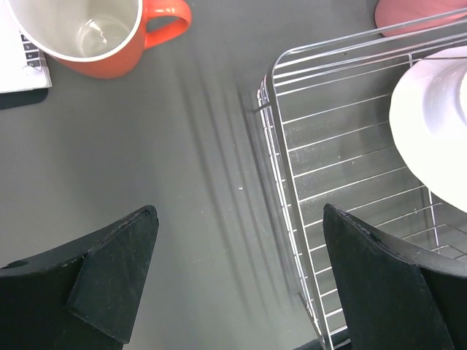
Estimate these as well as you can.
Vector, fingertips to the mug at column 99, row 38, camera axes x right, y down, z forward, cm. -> (-13.6, -15.3, 12.7)
